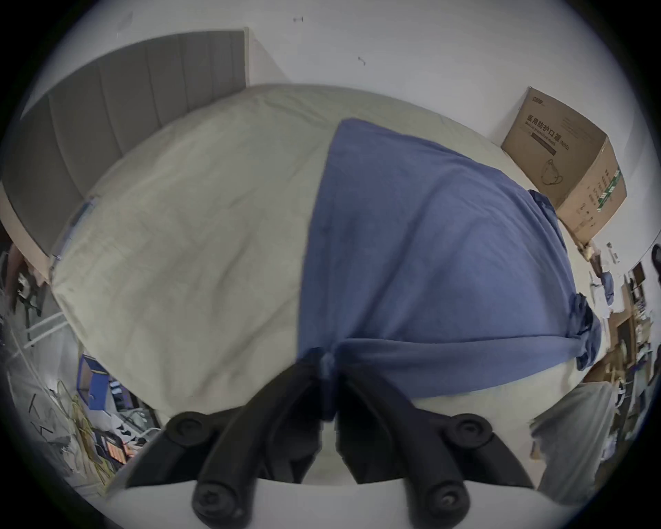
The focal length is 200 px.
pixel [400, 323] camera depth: 14 centimetres
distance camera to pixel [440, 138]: 41 centimetres
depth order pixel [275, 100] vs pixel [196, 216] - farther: Pixel [275, 100]
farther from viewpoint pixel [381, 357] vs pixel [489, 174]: Pixel [489, 174]
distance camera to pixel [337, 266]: 16 centimetres
